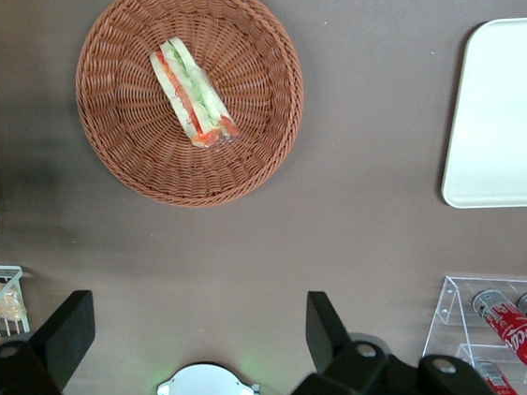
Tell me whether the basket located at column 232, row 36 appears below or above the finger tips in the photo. above
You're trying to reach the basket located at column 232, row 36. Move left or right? right
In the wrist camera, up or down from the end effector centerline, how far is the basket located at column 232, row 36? 7.4 in up
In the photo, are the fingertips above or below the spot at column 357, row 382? above
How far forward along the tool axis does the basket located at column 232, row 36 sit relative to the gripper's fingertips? 13.7 in
